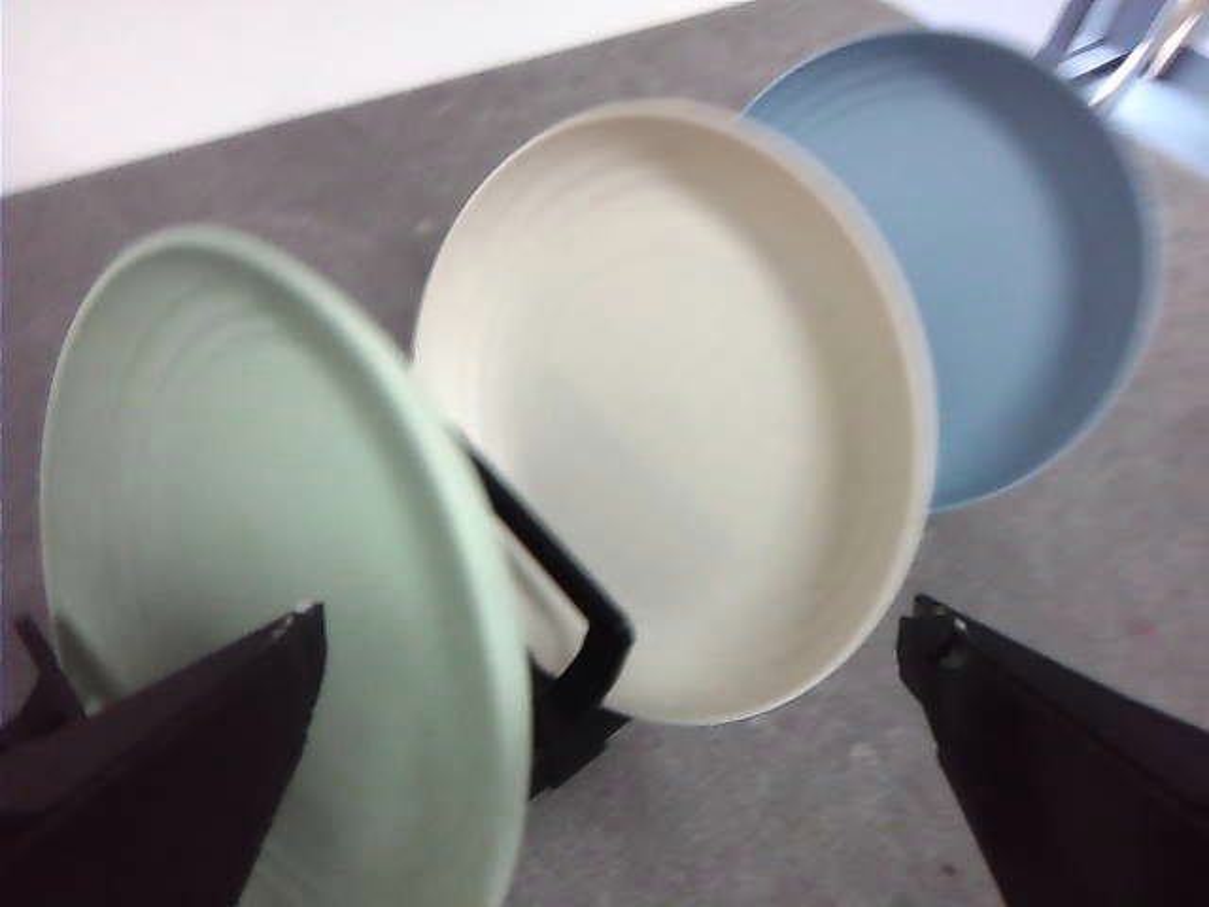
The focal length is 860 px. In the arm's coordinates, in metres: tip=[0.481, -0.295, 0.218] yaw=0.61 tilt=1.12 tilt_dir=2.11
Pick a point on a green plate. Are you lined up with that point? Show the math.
Green plate: pixel (250, 462)
Where the gripper would land, going straight down: below the image
Gap right in the image: about -0.090 m
Gap up in the image: about 0.086 m
Image right, in the arm's axes = (cos(yaw), sin(yaw)) = (cos(0.61), sin(0.61)) = (0.820, 0.573)
Image up, in the arm's axes = (-sin(yaw), cos(yaw)) = (-0.573, 0.820)
Move = gap right * image right + gap up * image up = -0.090 * (0.820, 0.573) + 0.086 * (-0.573, 0.820) = (-0.123, 0.019) m
Target = tip + move = (0.481, -0.295) + (-0.123, 0.019) = (0.358, -0.276) m
Length of the move = sqrt((-0.123)^2 + 0.019^2) = 0.124 m
Lined up (within 0.02 m)? 0.124 >= 0.02, so no
